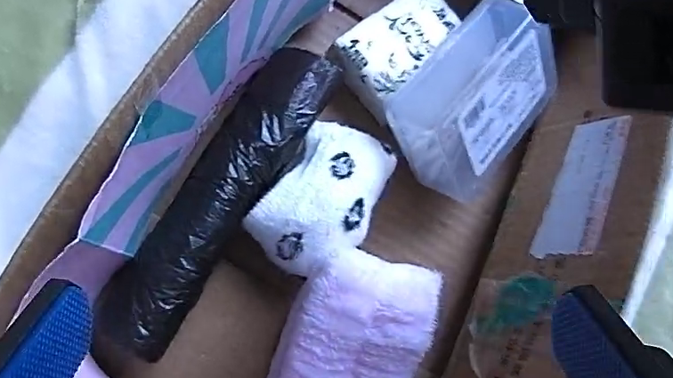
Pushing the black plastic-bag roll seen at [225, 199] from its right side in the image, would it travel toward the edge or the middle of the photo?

the edge

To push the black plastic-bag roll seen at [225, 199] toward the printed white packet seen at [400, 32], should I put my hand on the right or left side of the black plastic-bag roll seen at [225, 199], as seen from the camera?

left

